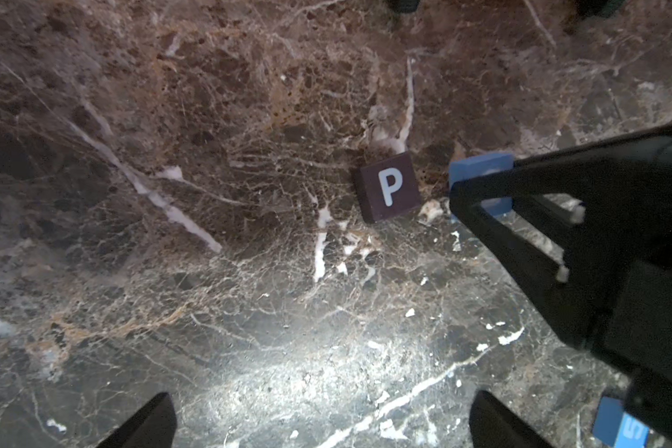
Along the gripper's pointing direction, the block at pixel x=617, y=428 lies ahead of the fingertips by 3 inches.
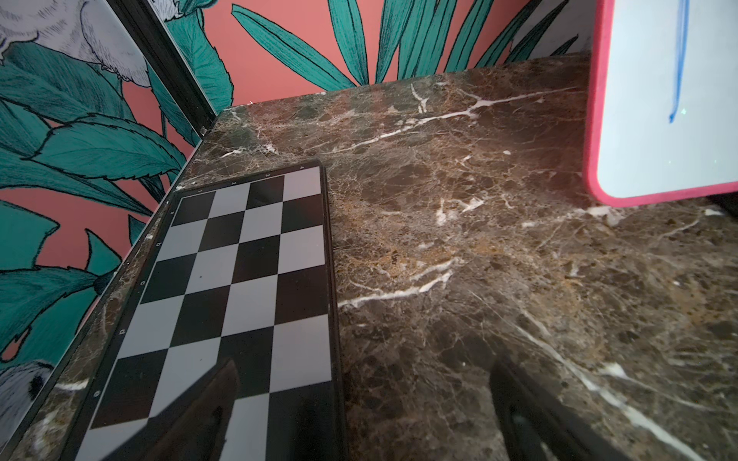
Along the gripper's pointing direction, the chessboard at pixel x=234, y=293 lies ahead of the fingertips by 3 inches.
